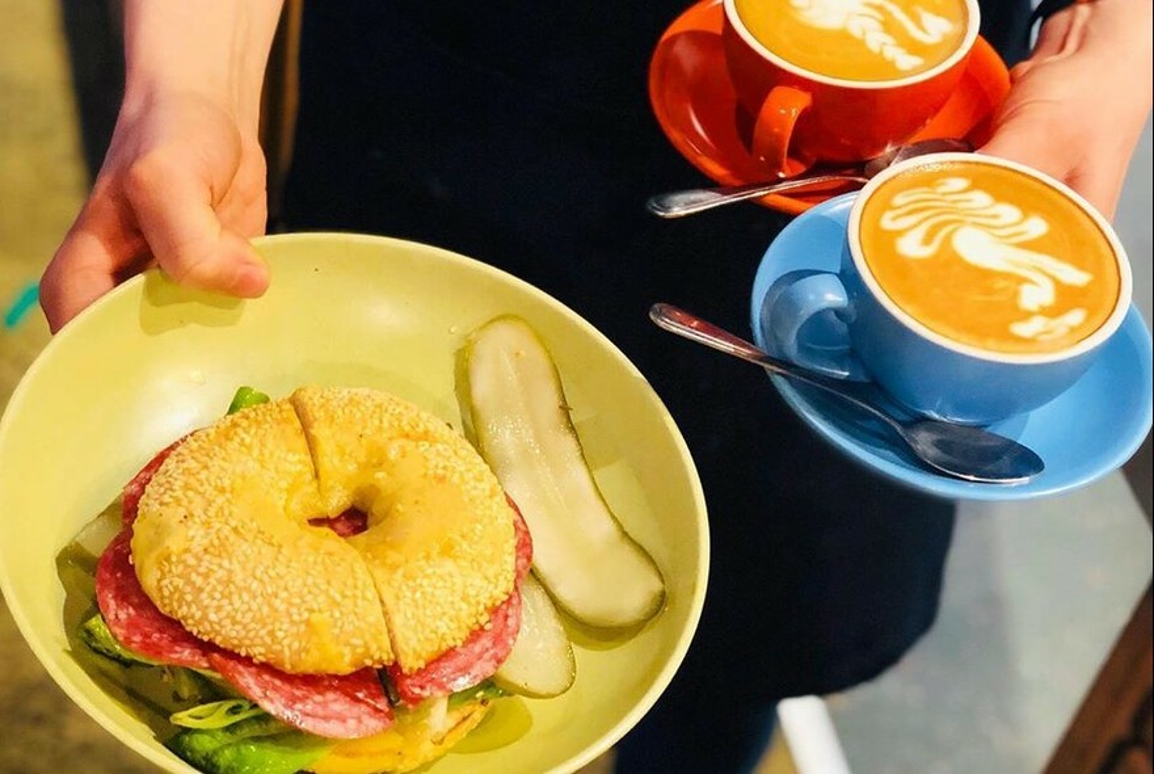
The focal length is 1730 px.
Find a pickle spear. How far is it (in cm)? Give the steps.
Pixel: (551, 479)
Opposite edges: (477, 329), (624, 626)
Span in pixels = sqrt((624 - 477)^2 + (626 - 329)^2) = 331 px
Real span: about 10.0 cm
Depth = focal length * real span / span in pixels = 1730 * 10.0 / 331 = 52.3 cm
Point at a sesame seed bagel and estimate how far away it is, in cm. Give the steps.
Pixel: (319, 573)
Opposite edges: (135, 529), (513, 539)
Span in pixels = sqrt((513 - 135)^2 + (539 - 529)^2) = 378 px
Real span: about 10.3 cm
Depth = focal length * real span / span in pixels = 1730 * 10.3 / 378 = 47.1 cm
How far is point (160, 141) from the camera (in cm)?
51.3
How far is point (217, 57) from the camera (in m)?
0.560
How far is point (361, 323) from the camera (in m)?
0.542
